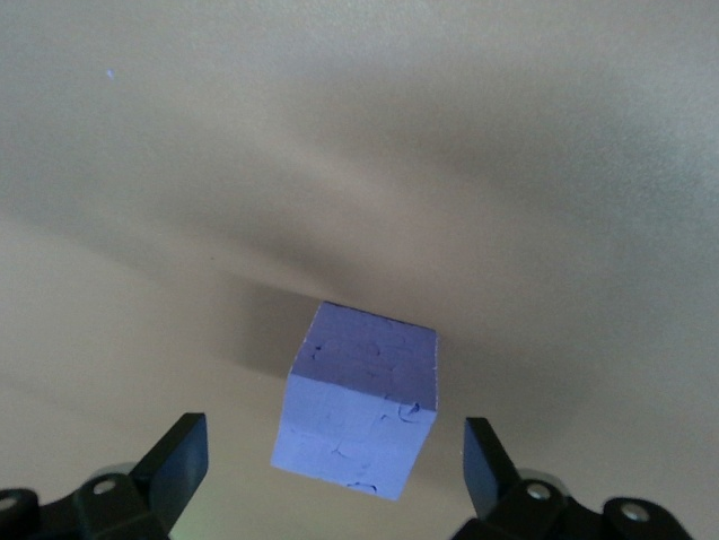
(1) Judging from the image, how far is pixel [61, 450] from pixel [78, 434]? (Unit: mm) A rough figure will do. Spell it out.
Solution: twenty-seven millimetres
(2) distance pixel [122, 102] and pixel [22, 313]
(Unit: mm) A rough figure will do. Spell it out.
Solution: one hundred fifty-two millimetres
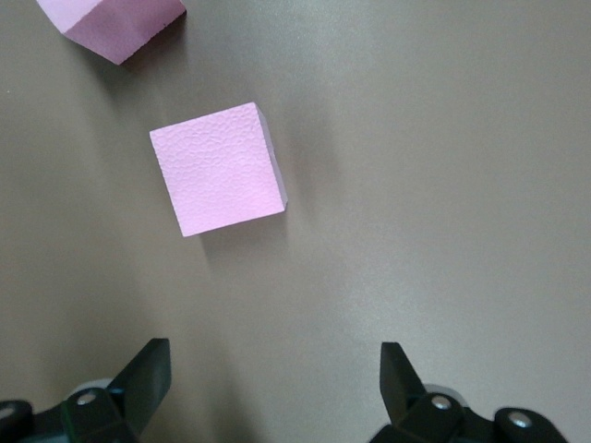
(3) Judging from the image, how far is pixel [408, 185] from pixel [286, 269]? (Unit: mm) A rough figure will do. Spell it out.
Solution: one hundred seven millimetres
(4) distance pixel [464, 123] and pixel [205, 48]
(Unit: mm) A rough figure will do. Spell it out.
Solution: one hundred eighty-four millimetres
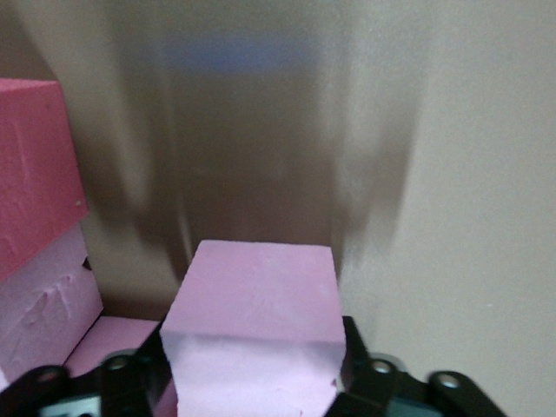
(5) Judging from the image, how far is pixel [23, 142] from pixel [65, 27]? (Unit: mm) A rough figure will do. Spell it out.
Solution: forty-six millimetres
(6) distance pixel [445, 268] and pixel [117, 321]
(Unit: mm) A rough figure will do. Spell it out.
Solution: one hundred seventy-five millimetres
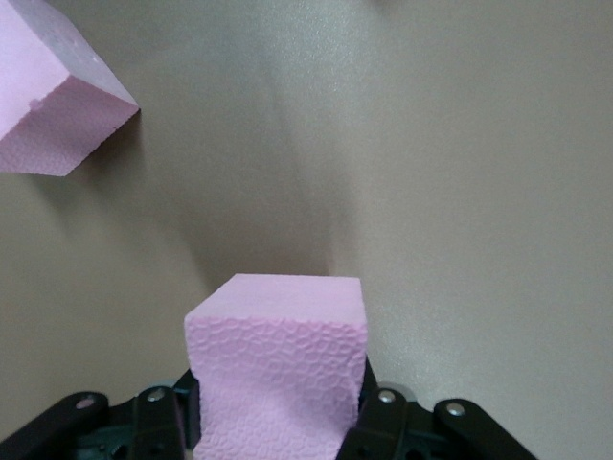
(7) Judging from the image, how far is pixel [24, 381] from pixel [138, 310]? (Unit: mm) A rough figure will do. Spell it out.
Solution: eighty-seven millimetres
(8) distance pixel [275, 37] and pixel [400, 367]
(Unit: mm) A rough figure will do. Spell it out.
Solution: one hundred ninety-eight millimetres
